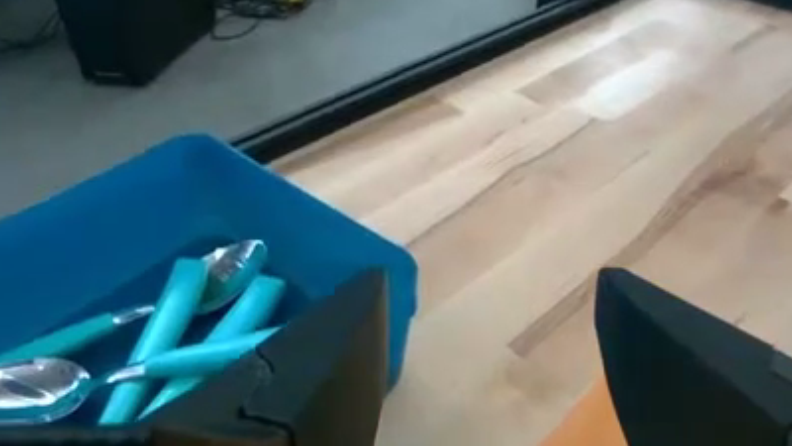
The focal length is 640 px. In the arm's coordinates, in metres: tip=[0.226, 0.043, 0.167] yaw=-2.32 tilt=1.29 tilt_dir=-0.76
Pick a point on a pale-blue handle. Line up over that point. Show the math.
Pale-blue handle: at (185, 286)
Where the gripper would land: below the picture
Offset right in the picture: about -0.137 m
Offset up in the picture: about 0.163 m
Picture right, in the arm's axes = (cos(yaw), sin(yaw)) = (cos(-2.32), sin(-2.32)) = (-0.681, -0.732)
Picture up, in the arm's axes = (-sin(yaw), cos(yaw)) = (0.732, -0.681)
Move = offset right * picture right + offset up * picture up = -0.137 * (-0.681, -0.732) + 0.163 * (0.732, -0.681) = (0.213, -0.011) m
Goal = tip + move = (0.226, 0.043) + (0.213, -0.011) = (0.439, 0.032) m
Length of the move = sqrt(0.213^2 + (-0.011)^2) = 0.213 m
Already lined up (within 0.02 m)? 0.213 >= 0.02, so no
